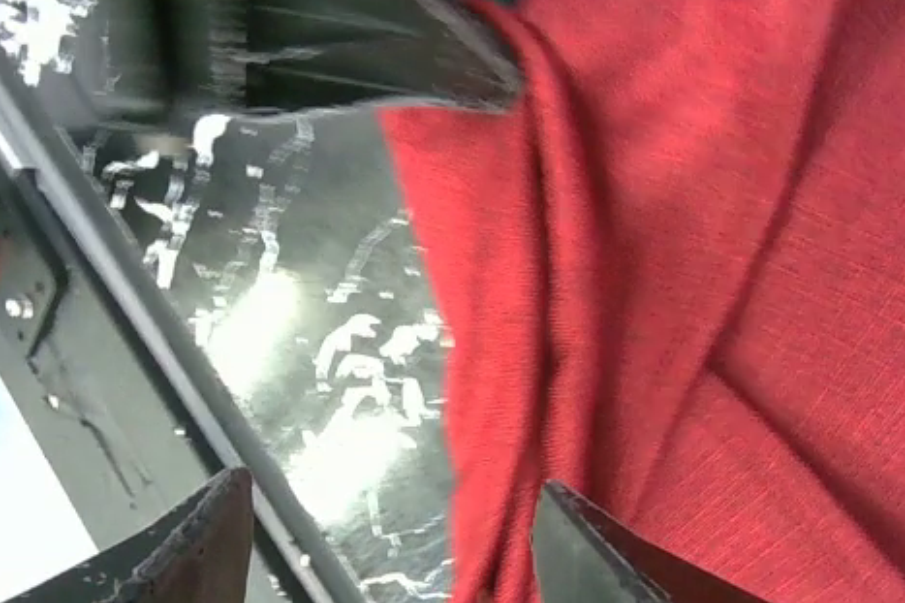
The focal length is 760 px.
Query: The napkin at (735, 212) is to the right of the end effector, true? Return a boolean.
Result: true
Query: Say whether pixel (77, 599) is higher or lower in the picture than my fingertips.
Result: lower
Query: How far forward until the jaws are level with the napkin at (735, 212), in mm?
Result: 73 mm
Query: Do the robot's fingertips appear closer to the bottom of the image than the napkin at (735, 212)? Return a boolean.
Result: true
